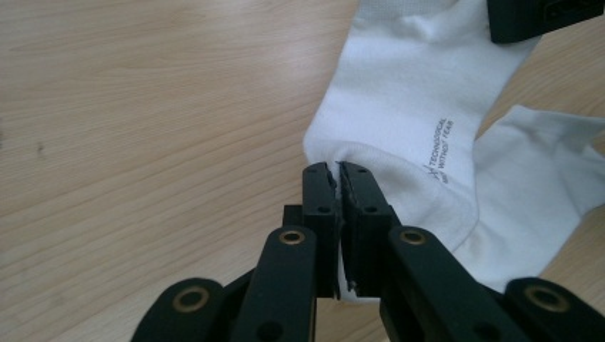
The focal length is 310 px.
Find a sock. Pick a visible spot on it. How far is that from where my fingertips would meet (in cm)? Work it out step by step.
Where the fingertips would meet: at (329, 191), depth ≈ 11.4 cm
Sock: at (423, 74), depth ≈ 14.8 cm
Forward = object depth − fingertip depth = 14.8 − 11.4 = 3.4 cm
Right of the fingertips ≈ 4.8 cm
Down from the fingertips ≈ -5.4 cm
Distance = √(forward² + right² + down²) = √(3.4² + 4.8² + (-5.4)²) = 8.0 cm
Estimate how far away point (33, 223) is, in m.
0.164
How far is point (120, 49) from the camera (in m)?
0.256
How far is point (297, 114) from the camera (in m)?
0.230
